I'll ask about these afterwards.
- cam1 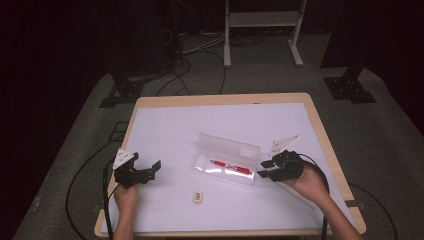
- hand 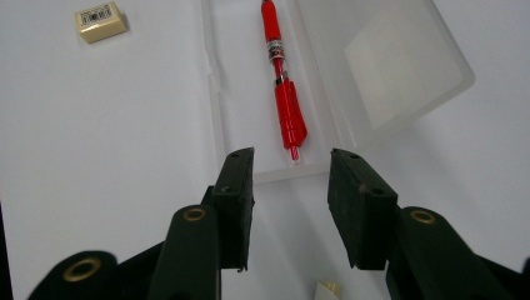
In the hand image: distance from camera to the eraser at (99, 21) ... 0.209 m
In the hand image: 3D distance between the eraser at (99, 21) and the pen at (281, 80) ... 0.151 m
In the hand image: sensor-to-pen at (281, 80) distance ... 0.185 m
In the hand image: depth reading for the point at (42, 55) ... 0.214 m
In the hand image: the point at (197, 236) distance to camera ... 0.062 m
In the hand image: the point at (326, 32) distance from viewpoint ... 0.213 m
